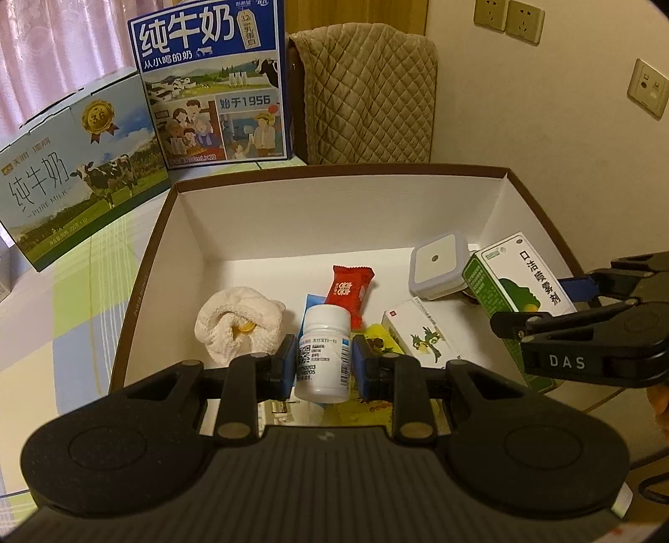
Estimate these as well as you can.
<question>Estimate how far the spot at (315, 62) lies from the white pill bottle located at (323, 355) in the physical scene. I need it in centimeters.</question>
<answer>about 52.8 cm</answer>
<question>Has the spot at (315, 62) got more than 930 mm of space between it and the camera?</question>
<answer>nope</answer>
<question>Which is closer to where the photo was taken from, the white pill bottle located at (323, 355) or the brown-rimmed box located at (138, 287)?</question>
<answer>the white pill bottle</answer>
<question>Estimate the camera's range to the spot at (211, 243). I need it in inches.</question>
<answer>about 12.8 in</answer>
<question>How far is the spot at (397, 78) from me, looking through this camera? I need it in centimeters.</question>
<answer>about 60.6 cm</answer>
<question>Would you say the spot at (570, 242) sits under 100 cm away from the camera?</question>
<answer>yep</answer>
